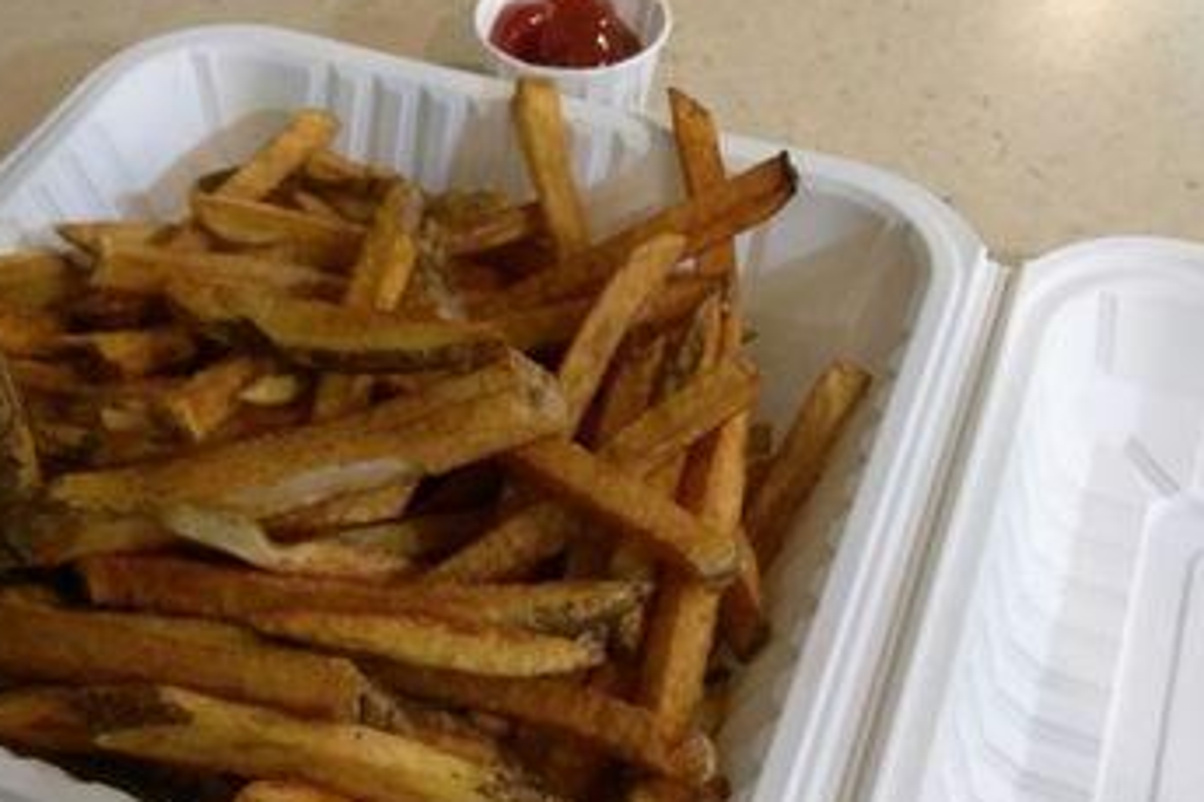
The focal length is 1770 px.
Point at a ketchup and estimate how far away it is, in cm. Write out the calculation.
Location: (565, 29)
Opposite edges: (495, 22), (638, 36)
Apparent size = √((638 - 495)² + (36 - 22)²) = 144 px
Real size ≈ 3.6 cm
Distance from the camera = focal length · real size / apparent size = 1770 · 3.6 / 144 = 44.2 cm
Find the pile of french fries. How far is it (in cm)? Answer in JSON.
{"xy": [341, 513], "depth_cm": 31.7}
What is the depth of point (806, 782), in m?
0.296
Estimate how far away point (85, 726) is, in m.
0.295
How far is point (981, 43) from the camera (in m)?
0.498
